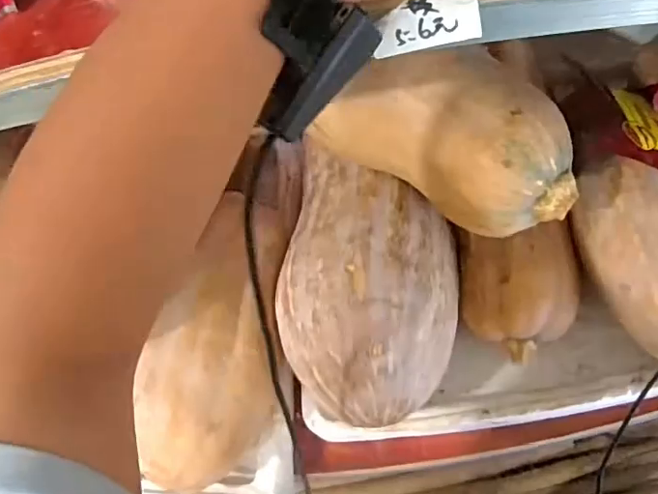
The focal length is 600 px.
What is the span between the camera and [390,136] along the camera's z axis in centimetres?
43.6

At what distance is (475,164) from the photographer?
1.278 ft

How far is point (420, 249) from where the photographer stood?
1.556ft

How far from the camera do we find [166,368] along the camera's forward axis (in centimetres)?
46.5

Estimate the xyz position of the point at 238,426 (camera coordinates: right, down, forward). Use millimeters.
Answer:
(-78, 149, 475)

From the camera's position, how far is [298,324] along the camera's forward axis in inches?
18.27

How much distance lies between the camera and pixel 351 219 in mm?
465

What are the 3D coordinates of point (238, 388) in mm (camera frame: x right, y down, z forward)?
(-75, 115, 470)

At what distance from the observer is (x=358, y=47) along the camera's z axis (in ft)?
0.869

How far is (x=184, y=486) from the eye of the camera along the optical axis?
18.25 inches

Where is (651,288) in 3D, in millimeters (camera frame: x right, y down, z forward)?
(251, 40, 421)

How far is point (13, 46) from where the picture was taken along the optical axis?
314 mm
